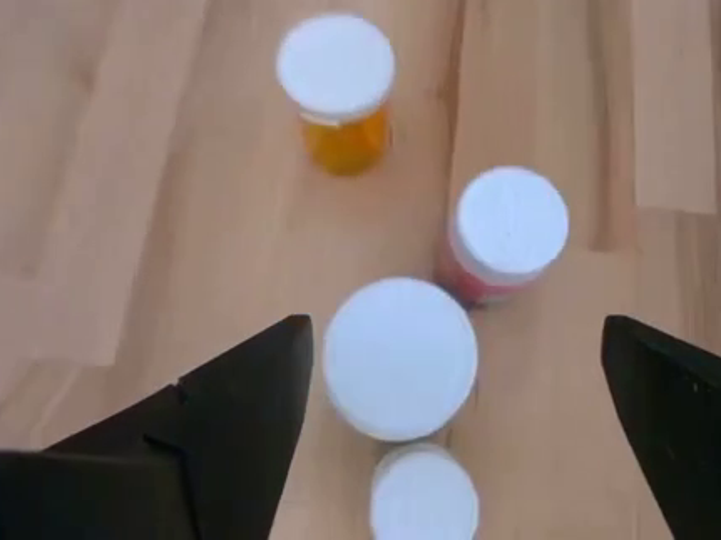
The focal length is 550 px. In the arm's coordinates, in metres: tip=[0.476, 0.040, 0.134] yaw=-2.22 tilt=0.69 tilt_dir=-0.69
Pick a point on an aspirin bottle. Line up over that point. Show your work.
Aspirin bottle: pixel (397, 358)
Spot straight below the gripper: (447, 360)
Gap right in the picture ≈ -0.013 m
Gap up in the picture ≈ 0.001 m
Picture right, in the arm's axes = (cos(yaw), sin(yaw)) = (cos(-2.22), sin(-2.22)) = (-0.605, -0.797)
Picture up, in the arm's axes = (-sin(yaw), cos(yaw)) = (0.797, -0.605)
Move = gap right × picture right + gap up × picture up = -0.013 × (-0.605, -0.797) + 0.001 × (0.797, -0.605) = (0.009, 0.010) m
Goal = tip + move = (0.476, 0.040) + (0.009, 0.010) = (0.485, 0.050) m
Distance to move = √(0.009² + 0.010²) = 0.013 m
Lined up before the move (within 0.02 m)? 0.013 < 0.02, so yes
